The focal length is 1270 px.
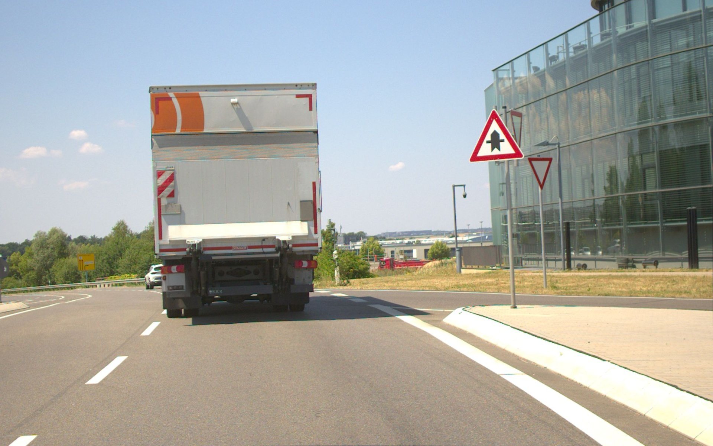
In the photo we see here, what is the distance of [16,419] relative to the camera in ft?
32.9

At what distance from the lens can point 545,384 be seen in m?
11.2

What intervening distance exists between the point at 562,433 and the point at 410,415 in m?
1.30

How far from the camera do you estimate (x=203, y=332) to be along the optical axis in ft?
60.3

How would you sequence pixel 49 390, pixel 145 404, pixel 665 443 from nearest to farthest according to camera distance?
1. pixel 665 443
2. pixel 145 404
3. pixel 49 390

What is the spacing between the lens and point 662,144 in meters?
43.1

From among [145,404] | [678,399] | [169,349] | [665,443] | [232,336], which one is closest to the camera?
[665,443]

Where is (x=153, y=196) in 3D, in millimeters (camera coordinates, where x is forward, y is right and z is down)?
(18797, -2958, -324)

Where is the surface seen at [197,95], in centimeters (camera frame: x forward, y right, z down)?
(1882, -232, -180)

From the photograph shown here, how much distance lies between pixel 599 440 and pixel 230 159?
37.0ft

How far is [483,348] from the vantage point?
48.5 feet

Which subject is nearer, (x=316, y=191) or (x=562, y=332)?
(x=562, y=332)

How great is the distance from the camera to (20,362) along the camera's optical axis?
48.7 ft

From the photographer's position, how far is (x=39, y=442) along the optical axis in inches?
344

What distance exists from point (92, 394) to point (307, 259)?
890 centimetres

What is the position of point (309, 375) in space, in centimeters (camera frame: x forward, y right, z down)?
(1235, -43, 152)

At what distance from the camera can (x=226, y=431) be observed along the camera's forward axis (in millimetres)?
9159

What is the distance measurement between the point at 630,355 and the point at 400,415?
10.6 feet

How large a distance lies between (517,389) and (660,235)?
34607 mm

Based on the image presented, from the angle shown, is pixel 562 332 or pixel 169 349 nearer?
pixel 562 332

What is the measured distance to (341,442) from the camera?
8539 mm

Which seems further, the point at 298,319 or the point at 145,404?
the point at 298,319

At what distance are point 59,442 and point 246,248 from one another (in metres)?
10.1
